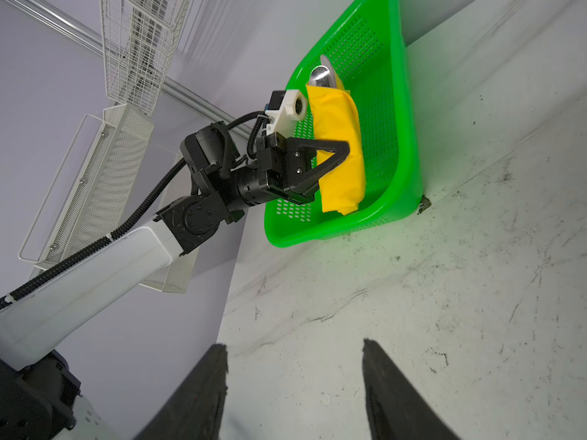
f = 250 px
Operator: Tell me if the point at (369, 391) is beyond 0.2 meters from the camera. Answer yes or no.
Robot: no
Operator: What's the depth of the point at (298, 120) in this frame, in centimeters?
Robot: 34.7 centimeters
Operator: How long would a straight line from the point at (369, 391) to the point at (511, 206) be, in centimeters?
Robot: 25.4 centimeters
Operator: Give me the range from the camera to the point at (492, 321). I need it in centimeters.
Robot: 23.1 centimeters
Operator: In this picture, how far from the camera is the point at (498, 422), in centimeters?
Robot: 21.1 centimeters
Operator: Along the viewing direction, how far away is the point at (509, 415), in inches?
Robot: 8.2 inches
